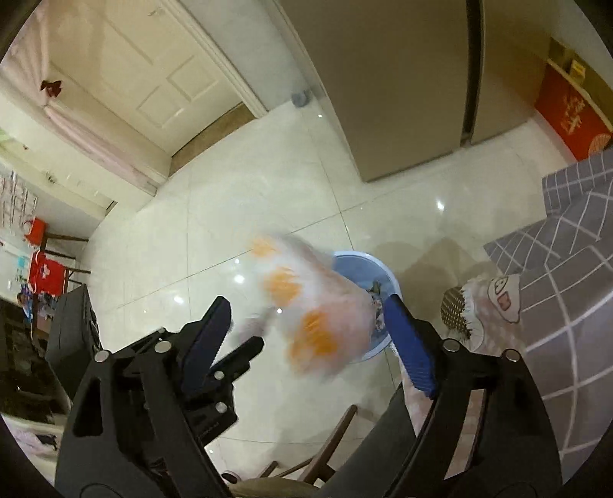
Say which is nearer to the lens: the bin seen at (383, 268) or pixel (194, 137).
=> The bin seen at (383, 268).
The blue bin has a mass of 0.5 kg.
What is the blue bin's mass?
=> The blue bin's mass is 0.5 kg.
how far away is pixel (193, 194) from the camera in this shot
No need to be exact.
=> About 1.27 m.
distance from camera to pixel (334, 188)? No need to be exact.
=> About 0.91 m.
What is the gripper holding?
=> A blurry white and orange item
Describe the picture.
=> A black two-fingered gripper has a blurry white and orange item above a round blue bin on a tiled floor, with a door in the background and a grey checked cloth to the right.
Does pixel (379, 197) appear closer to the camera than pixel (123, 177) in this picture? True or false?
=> True.
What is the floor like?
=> The floor is covered in shiny, pale tiles.
